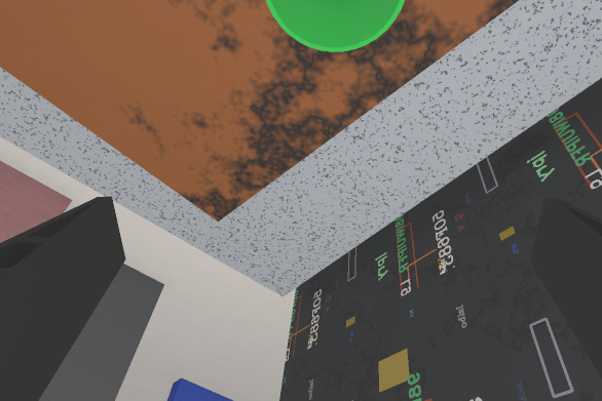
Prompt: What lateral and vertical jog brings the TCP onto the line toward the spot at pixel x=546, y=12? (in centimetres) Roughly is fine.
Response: 17 cm to the right, then 3 cm up

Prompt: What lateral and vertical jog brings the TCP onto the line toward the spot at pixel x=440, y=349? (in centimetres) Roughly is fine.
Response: 10 cm to the right, then 25 cm down

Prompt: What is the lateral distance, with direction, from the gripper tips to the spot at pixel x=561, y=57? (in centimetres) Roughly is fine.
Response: 20 cm to the right

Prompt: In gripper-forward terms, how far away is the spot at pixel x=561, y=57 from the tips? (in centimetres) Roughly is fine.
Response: 30 cm

